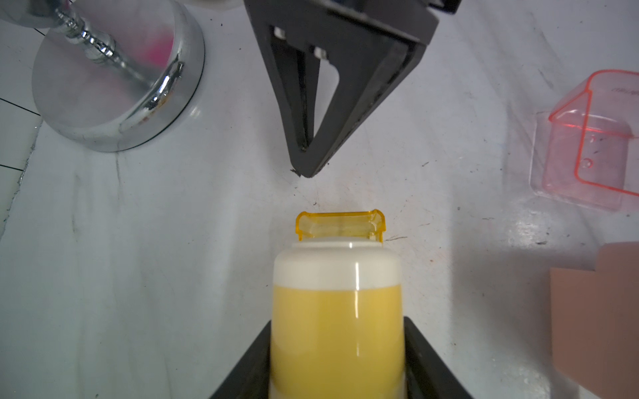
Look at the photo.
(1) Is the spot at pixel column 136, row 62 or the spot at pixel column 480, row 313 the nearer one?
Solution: spot at pixel column 480, row 313
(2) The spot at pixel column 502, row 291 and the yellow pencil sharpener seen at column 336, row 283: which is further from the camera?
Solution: spot at pixel column 502, row 291
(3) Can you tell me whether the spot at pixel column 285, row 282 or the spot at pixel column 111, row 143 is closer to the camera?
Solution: spot at pixel column 285, row 282
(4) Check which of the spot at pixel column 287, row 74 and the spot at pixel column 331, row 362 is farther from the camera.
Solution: spot at pixel column 287, row 74
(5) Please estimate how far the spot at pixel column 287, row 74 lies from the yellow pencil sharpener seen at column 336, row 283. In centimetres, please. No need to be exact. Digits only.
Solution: 9
